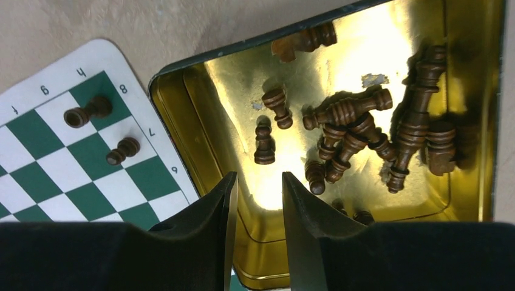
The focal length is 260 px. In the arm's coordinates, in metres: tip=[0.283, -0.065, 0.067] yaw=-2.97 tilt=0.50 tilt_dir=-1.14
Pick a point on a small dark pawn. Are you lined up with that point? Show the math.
Small dark pawn: pixel (127, 148)
Going straight down, the gripper lands at: (269, 145)
Offset right in the picture: about -0.111 m
Offset up in the picture: about -0.009 m
Picture right, in the arm's axes = (cos(yaw), sin(yaw)) = (cos(-2.97), sin(-2.97)) = (-0.985, -0.171)
Picture up, in the arm's axes = (-sin(yaw), cos(yaw)) = (0.171, -0.985)
Move = offset right * picture right + offset up * picture up = -0.111 * (-0.985, -0.171) + (-0.009) * (0.171, -0.985) = (0.108, 0.028) m
Target = tip + move = (0.283, -0.065) + (0.108, 0.028) = (0.391, -0.037) m
Length of the move = sqrt(0.108^2 + 0.028^2) = 0.112 m
Lined up (within 0.02 m)? 0.112 >= 0.02, so no
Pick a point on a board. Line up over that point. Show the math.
Board: pixel (61, 185)
Going straight down, the gripper lands at: (269, 145)
Offset right in the picture: about -0.193 m
Offset up in the picture: about -0.054 m
Picture right, in the arm's axes = (cos(yaw), sin(yaw)) = (cos(-2.97), sin(-2.97)) = (-0.985, -0.171)
Picture up, in the arm's axes = (-sin(yaw), cos(yaw)) = (0.171, -0.985)
Move = offset right * picture right + offset up * picture up = -0.193 * (-0.985, -0.171) + (-0.054) * (0.171, -0.985) = (0.181, 0.086) m
Target = tip + move = (0.283, -0.065) + (0.181, 0.086) = (0.464, 0.021) m
Length of the move = sqrt(0.181^2 + 0.086^2) = 0.200 m
Lined up to begin with (within 0.02 m)? 0.200 >= 0.02, so no
